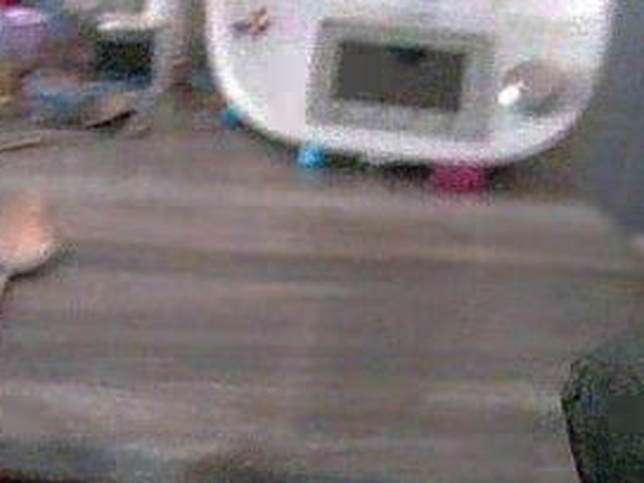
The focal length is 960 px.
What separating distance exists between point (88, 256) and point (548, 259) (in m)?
0.25

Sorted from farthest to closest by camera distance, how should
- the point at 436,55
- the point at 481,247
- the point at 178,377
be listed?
the point at 436,55, the point at 481,247, the point at 178,377

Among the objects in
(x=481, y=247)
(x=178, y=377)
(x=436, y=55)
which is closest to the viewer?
(x=178, y=377)

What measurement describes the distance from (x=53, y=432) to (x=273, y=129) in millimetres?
390

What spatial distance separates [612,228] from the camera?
0.63 m

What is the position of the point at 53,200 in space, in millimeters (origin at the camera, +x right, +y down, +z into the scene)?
(-152, -24, 529)

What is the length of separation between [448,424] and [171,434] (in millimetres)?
102

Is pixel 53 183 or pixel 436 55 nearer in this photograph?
pixel 53 183

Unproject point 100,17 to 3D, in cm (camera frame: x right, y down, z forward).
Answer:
(-19.5, -19.6, 83.7)

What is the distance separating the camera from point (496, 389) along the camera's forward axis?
38.3 cm

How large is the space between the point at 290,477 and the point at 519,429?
0.09 m

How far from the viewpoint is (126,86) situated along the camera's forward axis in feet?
2.66

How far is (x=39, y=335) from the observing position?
1.203ft

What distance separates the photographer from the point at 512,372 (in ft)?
1.31

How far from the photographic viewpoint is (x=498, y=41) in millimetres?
694

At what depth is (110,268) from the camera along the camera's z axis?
1.454 feet

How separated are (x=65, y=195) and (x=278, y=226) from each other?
0.12 metres

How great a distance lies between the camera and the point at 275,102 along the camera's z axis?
66.9cm

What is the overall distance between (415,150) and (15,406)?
403 mm

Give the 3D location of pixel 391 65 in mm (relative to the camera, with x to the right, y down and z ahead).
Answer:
(46, -121, 683)

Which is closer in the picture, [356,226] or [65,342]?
[65,342]

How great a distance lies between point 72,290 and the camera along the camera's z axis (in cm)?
41.3
